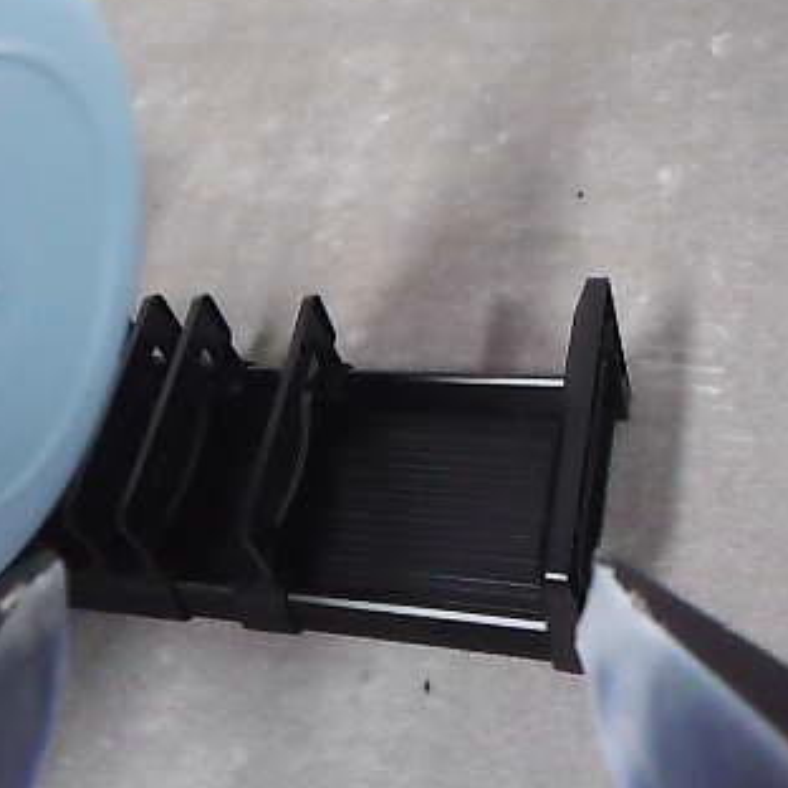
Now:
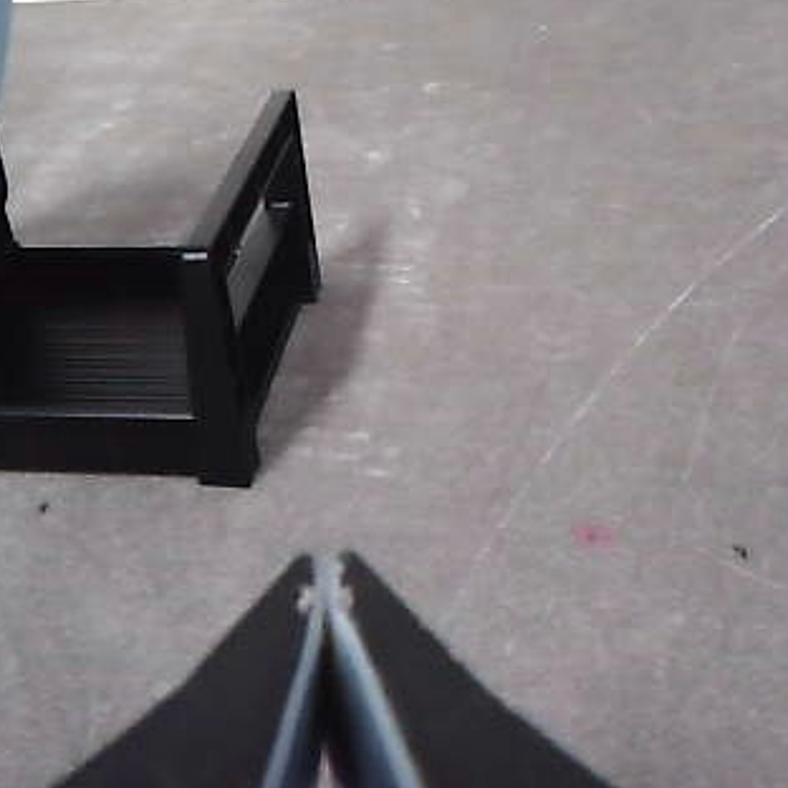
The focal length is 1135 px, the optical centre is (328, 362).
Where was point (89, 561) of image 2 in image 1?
[478, 755]
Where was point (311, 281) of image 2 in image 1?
[624, 401]
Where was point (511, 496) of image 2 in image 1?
out of view
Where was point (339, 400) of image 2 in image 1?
[666, 567]
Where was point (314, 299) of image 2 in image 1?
[626, 416]
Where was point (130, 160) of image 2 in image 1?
[414, 181]
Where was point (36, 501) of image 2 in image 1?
[420, 678]
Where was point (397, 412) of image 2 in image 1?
[724, 588]
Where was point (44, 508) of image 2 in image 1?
[428, 687]
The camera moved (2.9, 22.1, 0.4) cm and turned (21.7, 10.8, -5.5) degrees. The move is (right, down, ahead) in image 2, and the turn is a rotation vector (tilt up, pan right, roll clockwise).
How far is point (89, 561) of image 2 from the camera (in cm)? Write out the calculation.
Match in image 1: (478, 755)
Lens distortion: small
With the camera's turn undone = (478, 755) rotated by (-21.7, -10.8, 5.5) degrees = (199, 1344)
Shift in y = 1344 - 561 = 783 px
Pixels from centre = 1344 - 362 = 982 px
Depth = (focal length * move down - pixels from centre * move ahead) / shift = (1135 * 22.1 - 982 * 0.4) / 783 = (25083.5 - 392.8) / 783 = 24690.7 / 783 = 31.5 cm
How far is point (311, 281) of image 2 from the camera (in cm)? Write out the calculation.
Match in image 1: (624, 401)
Lens distortion: small
With the camera's turn undone = (624, 401) rotated by (-21.7, -10.8, 5.5) degrees = (391, 872)
Shift in y = 872 - 281 = 591 px
Pixels from centre = 872 - 362 = 510 px
Depth = (focal length * move down - pixels from centre * move ahead) / shift = (1135 * 22.1 - 510 * 0.4) / 591 = (25083.5 - 204) / 591 = 24879.5 / 591 = 42.1 cm
